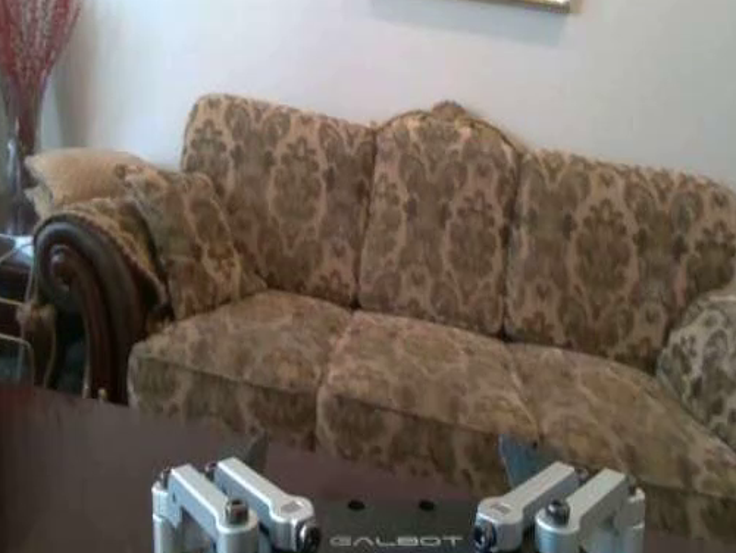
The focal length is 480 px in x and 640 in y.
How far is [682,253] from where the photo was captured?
65.90 inches

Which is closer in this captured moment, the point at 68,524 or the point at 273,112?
the point at 68,524

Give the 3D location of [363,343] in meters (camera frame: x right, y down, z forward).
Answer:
(-0.016, 0.154, 1.474)

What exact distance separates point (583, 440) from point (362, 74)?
1.408 m

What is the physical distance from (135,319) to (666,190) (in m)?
1.776

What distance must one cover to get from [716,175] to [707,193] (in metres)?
0.355

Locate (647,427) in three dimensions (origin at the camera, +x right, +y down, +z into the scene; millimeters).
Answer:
(736, 298, 1269)

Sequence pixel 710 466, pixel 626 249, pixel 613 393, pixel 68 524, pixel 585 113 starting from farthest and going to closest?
1. pixel 585 113
2. pixel 626 249
3. pixel 613 393
4. pixel 710 466
5. pixel 68 524

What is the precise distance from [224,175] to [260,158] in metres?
0.153

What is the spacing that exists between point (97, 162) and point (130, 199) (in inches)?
20.89

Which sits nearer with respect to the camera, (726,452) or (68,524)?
(68,524)

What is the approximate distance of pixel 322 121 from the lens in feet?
6.058

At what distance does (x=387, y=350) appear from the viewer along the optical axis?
4.689ft

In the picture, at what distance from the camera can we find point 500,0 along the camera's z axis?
6.419ft

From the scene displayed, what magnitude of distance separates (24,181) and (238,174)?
1.055 m

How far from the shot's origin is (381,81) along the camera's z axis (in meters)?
2.056

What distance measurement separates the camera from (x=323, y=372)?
1.318m

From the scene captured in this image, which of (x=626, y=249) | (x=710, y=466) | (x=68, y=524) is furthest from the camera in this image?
(x=626, y=249)

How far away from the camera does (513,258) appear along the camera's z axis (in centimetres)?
175.8

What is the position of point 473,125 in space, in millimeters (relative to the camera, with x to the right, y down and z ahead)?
(407, -437, 1870)

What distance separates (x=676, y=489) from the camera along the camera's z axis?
3.743 feet

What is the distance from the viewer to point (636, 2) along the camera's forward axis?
1900 millimetres

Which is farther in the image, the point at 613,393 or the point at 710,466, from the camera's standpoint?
the point at 613,393
